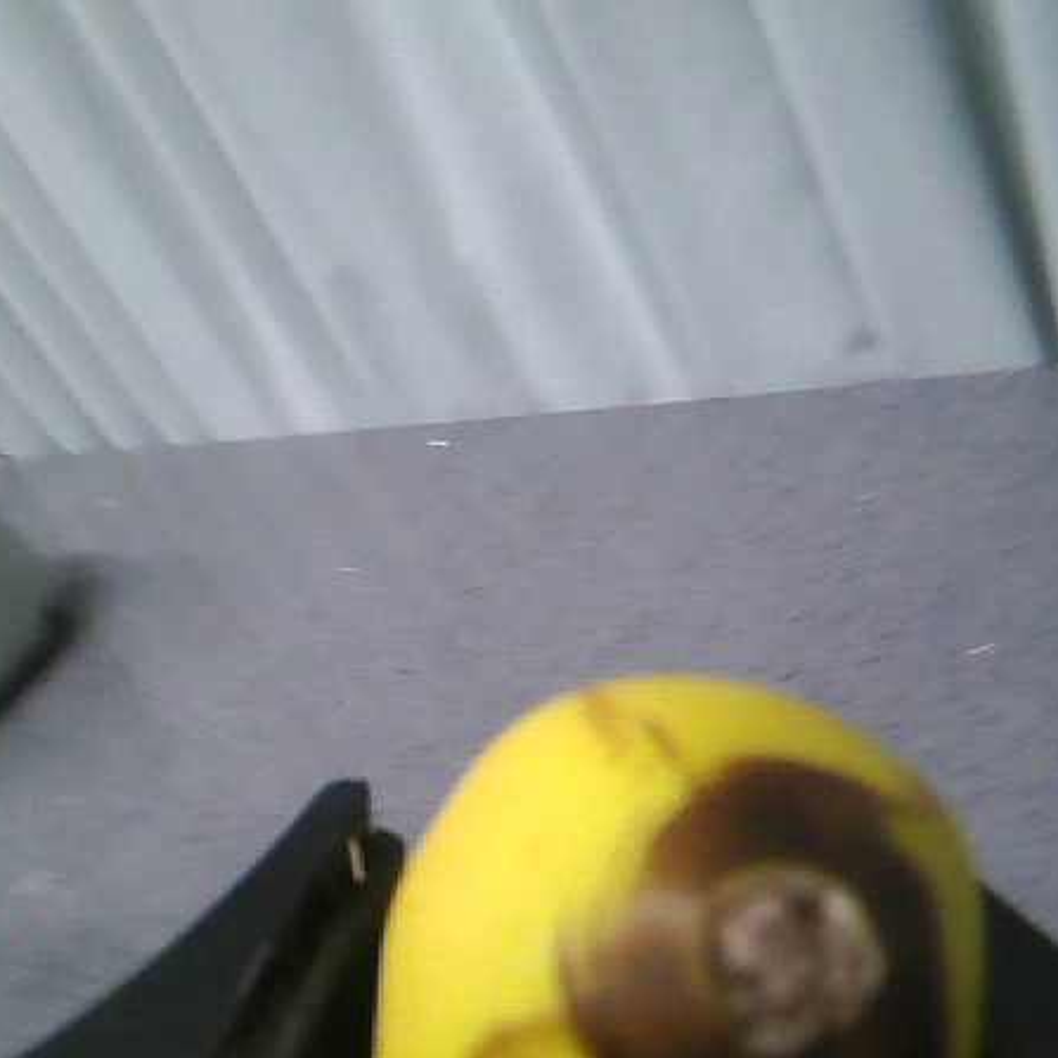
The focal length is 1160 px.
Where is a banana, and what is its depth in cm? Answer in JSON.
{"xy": [685, 912], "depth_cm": 6.5}
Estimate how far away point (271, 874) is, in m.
0.088
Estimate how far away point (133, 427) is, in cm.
115.9
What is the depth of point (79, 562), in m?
0.995
